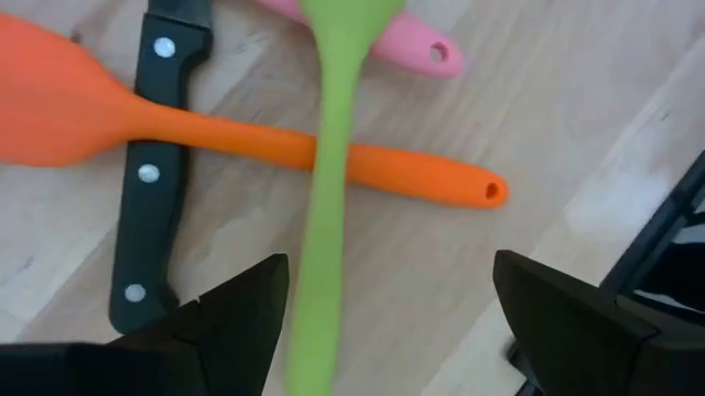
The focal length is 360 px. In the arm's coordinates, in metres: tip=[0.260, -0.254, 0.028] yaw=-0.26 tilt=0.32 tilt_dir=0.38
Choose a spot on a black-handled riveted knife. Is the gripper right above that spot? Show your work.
Black-handled riveted knife: pixel (149, 187)
Spot straight below the gripper: (360, 237)
Offset right in the image ≈ -0.071 m
Offset up in the image ≈ 0.023 m
Image right, in the arm's axes = (cos(yaw), sin(yaw)) = (cos(-0.26), sin(-0.26)) = (0.966, -0.257)
Image up, in the arm's axes = (-sin(yaw), cos(yaw)) = (0.257, 0.966)
Move = offset right × image right + offset up × image up = -0.071 × (0.966, -0.257) + 0.023 × (0.257, 0.966) = (-0.063, 0.040) m
New position = tip + move = (0.260, -0.254) + (-0.063, 0.040) = (0.197, -0.214) m
Distance to move = √((-0.063)² + 0.040²) = 0.075 m
Lined up (within 0.02 m)? 0.075 ≥ 0.02, so no
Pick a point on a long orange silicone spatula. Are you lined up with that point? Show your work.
Long orange silicone spatula: pixel (166, 131)
Spot straight below the gripper: (360, 237)
Offset right in the image ≈ -0.063 m
Offset up in the image ≈ 0.040 m
Image right, in the arm's axes = (cos(yaw), sin(yaw)) = (cos(-0.26), sin(-0.26)) = (0.966, -0.257)
Image up, in the arm's axes = (-sin(yaw), cos(yaw)) = (0.257, 0.966)
Move = offset right × image right + offset up × image up = -0.063 × (0.966, -0.257) + 0.040 × (0.257, 0.966) = (-0.051, 0.055) m
New position = tip + move = (0.260, -0.254) + (-0.051, 0.055) = (0.209, -0.199) m
Distance to move = √((-0.051)² + 0.055²) = 0.075 m
Lined up (within 0.02 m)? 0.075 ≥ 0.02, so no
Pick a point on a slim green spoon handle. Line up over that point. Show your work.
Slim green spoon handle: pixel (322, 253)
Spot straight below the gripper: (360, 237)
Offset right in the image ≈ -0.018 m
Offset up in the image ≈ 0.000 m
Image right, in the arm's axes = (cos(yaw), sin(yaw)) = (cos(-0.26), sin(-0.26)) = (0.966, -0.257)
Image up, in the arm's axes = (-sin(yaw), cos(yaw)) = (0.257, 0.966)
Move = offset right × image right + offset up × image up = -0.018 × (0.966, -0.257) + 0.000 × (0.257, 0.966) = (-0.017, 0.005) m
New position = tip + move = (0.260, -0.254) + (-0.017, 0.005) = (0.243, -0.249) m
Distance to move = √((-0.017)² + 0.005²) = 0.018 m
Lined up before moving (within 0.02 m)? 0.018 < 0.02, so yes
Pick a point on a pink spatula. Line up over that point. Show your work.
Pink spatula: pixel (413, 45)
Spot straight below the gripper: (360, 237)
Offset right in the image ≈ 0.014 m
Offset up in the image ≈ 0.068 m
Image right, in the arm's axes = (cos(yaw), sin(yaw)) = (cos(-0.26), sin(-0.26)) = (0.966, -0.257)
Image up, in the arm's axes = (-sin(yaw), cos(yaw)) = (0.257, 0.966)
Move = offset right × image right + offset up × image up = 0.014 × (0.966, -0.257) + 0.068 × (0.257, 0.966) = (0.031, 0.062) m
New position = tip + move = (0.260, -0.254) + (0.031, 0.062) = (0.291, -0.192) m
Distance to move = √(0.031² + 0.062²) = 0.069 m
Lined up before moving (within 0.02 m)? 0.069 ≥ 0.02, so no
